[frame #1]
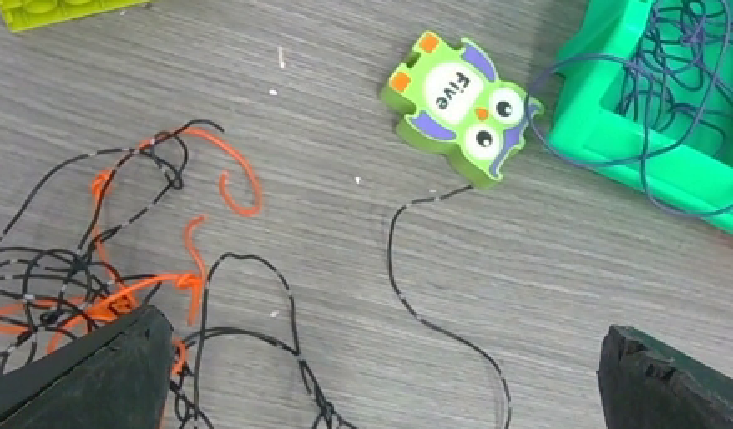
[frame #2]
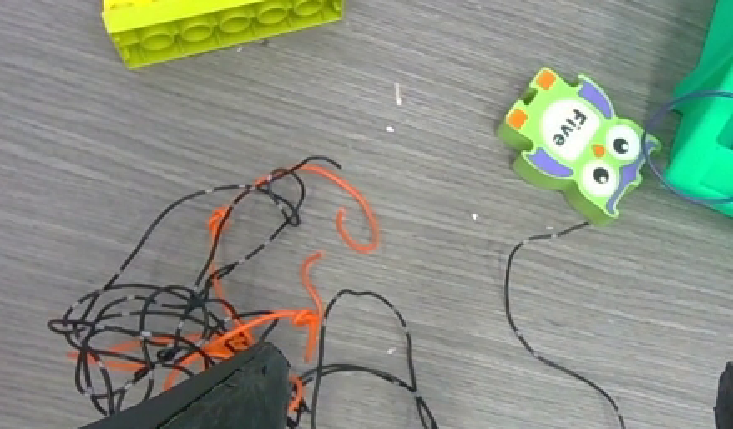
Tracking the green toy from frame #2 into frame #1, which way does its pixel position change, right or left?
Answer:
left
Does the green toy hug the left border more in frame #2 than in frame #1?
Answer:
no
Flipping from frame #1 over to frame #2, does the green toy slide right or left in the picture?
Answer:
right
